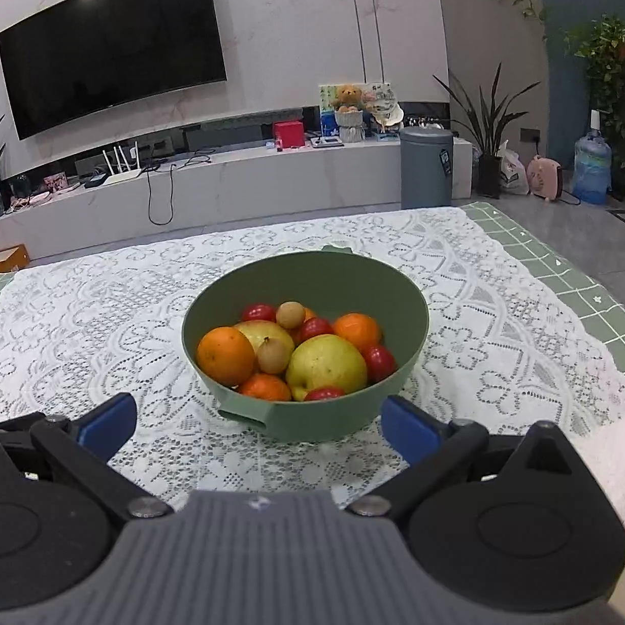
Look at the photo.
Operator: How far off is the orange located at 225,355 from whoever took this picture? Report lengths in centimetres.
Robot: about 27.7 centimetres
Operator: How far off is the grey bin from whoever took this picture? Report lengths in centimetres.
Robot: about 142.4 centimetres
Operator: How far off is the small tan fruit located at 272,353 from whoever took this picture? Report lengths in centimetres.
Robot: about 29.1 centimetres
Operator: How far off is the green bowl from whoever took this picture? Report lengths in centimetres.
Robot: about 37.9 centimetres
